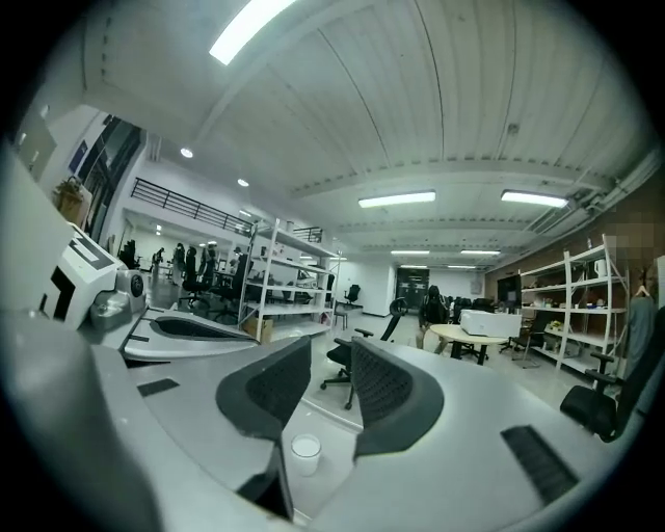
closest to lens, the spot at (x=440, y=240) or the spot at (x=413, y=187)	spot at (x=413, y=187)
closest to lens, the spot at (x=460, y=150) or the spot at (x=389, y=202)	spot at (x=460, y=150)
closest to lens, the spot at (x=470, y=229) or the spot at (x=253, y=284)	spot at (x=253, y=284)
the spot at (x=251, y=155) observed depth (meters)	1.98
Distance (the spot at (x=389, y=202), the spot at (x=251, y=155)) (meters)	2.24
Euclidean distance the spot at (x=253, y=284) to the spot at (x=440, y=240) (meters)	5.07
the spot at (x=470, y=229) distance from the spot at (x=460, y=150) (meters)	2.22
